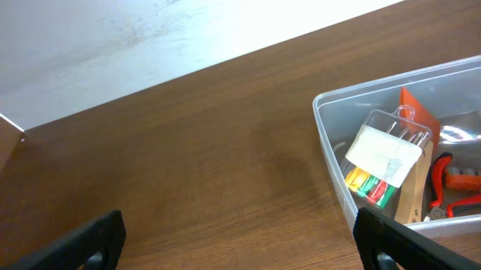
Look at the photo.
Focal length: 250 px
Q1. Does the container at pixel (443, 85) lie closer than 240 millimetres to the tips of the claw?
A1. No.

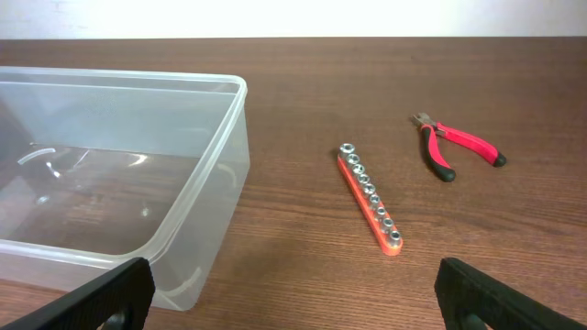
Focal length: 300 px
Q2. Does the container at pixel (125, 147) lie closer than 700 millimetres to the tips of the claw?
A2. Yes.

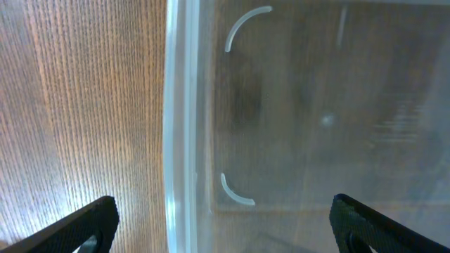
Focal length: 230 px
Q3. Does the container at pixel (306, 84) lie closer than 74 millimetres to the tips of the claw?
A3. No.

